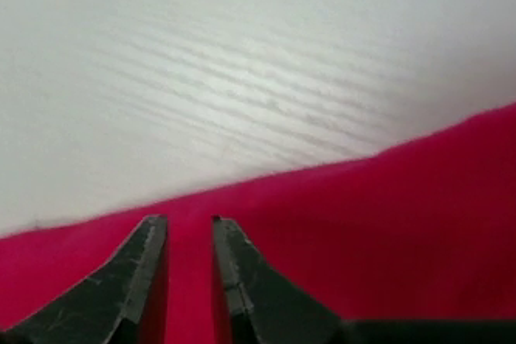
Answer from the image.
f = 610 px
If you want to line up with the raspberry-red shirt @ <502, 194>, is it a left or a right move? right
gripper pushed 9 millimetres where it points... still short of the raspberry-red shirt @ <502, 194>? yes
